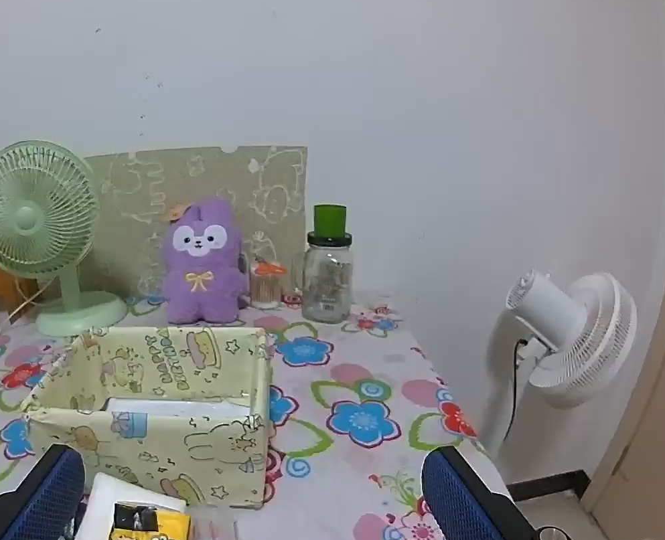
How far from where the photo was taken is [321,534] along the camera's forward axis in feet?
0.902

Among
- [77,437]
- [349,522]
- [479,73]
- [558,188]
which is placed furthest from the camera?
[558,188]

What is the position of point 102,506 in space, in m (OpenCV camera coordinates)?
(-0.157, 0.164, 0.220)

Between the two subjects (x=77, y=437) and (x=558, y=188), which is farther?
(x=558, y=188)

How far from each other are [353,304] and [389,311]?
2.72 inches

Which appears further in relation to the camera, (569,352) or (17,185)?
(569,352)

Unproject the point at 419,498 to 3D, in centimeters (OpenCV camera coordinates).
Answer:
(8.5, 19.5, 31.8)

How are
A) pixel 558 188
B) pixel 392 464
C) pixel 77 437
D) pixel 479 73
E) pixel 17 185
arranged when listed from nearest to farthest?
pixel 77 437
pixel 392 464
pixel 17 185
pixel 479 73
pixel 558 188

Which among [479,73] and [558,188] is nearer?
[479,73]

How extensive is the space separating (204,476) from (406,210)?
637mm

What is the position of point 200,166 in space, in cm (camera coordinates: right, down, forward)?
(-23.2, -19.4, 71.1)

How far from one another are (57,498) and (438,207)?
2.644 ft

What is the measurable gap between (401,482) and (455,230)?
0.585 m

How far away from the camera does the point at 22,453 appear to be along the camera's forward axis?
300 millimetres

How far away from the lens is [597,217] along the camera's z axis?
87.0 centimetres

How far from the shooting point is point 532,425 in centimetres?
104.0

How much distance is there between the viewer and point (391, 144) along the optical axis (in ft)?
2.478

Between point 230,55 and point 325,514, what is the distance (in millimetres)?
718

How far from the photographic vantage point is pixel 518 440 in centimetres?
104.9

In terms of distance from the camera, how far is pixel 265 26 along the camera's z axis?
0.656 metres

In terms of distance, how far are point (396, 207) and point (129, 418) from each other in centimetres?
64.4

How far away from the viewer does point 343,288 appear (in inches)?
26.28

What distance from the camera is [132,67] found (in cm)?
63.2
